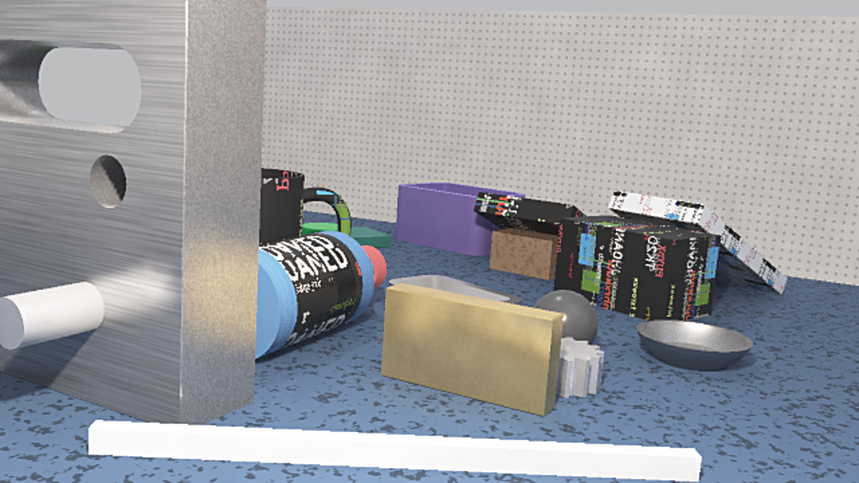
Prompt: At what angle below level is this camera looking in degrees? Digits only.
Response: 10

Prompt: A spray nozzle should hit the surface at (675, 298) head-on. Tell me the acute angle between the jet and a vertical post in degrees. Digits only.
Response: 90

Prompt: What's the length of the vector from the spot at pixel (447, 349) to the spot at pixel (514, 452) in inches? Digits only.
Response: 3.6

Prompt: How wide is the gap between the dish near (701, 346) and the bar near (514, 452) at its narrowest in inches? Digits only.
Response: 5.3

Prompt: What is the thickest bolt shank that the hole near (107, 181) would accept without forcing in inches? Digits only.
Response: 0.9

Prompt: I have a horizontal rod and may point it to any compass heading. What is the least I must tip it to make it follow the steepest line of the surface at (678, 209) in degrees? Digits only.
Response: 65

